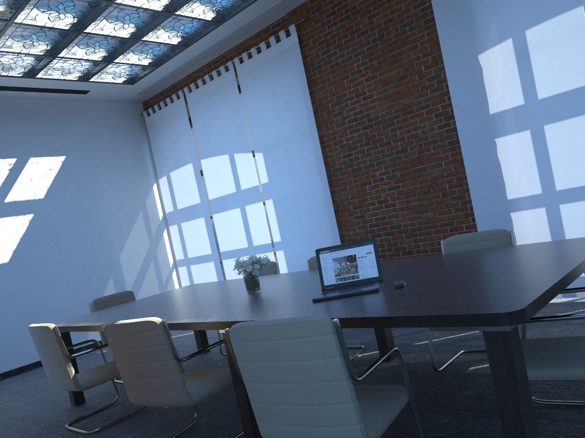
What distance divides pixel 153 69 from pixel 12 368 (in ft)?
15.8

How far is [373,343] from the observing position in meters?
4.84

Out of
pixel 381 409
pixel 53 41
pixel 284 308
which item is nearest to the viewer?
pixel 381 409

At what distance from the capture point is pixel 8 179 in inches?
291

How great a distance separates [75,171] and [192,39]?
296 centimetres

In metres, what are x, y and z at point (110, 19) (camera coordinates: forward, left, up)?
(5.81, 2.09, 2.53)

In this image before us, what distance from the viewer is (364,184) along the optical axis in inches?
247

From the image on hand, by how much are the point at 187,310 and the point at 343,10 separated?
4.23m

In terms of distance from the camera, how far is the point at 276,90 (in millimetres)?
6887

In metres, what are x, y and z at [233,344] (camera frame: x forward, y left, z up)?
(2.16, 0.25, -0.45)

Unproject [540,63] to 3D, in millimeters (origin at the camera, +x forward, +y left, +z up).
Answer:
(4674, -2292, 1624)

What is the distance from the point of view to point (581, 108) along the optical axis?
4.51m

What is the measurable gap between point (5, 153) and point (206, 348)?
5952mm

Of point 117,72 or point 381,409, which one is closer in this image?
point 381,409

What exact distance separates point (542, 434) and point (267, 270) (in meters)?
3.51

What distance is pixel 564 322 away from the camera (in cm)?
423

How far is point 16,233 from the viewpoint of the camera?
737cm

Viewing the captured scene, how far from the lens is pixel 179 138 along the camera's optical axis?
8.50 metres

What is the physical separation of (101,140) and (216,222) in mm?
2450

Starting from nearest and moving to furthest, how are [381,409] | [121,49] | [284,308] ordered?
[381,409], [284,308], [121,49]

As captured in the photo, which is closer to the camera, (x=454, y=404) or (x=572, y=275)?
(x=572, y=275)

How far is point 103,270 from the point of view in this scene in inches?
324

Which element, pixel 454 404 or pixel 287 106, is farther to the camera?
pixel 287 106
